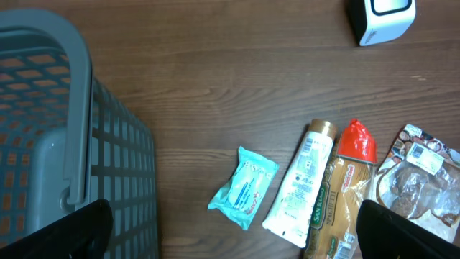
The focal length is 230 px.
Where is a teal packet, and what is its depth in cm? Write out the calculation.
Pixel: (237, 198)
Edge pixels: (228, 217), (261, 155)
Apparent size = sqrt((261 - 228)**2 + (217 - 155)**2) = 70 px
True size ~ 12.3 cm
Depth = focal length * true size / apparent size = 230 * 12.3 / 70 = 40.4 cm
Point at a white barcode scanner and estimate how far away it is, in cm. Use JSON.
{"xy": [382, 18], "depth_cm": 41.9}
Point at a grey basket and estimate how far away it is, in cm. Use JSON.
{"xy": [77, 148], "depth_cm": 17.3}
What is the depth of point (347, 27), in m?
0.487
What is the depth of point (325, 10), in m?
0.499
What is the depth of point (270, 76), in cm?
47.6
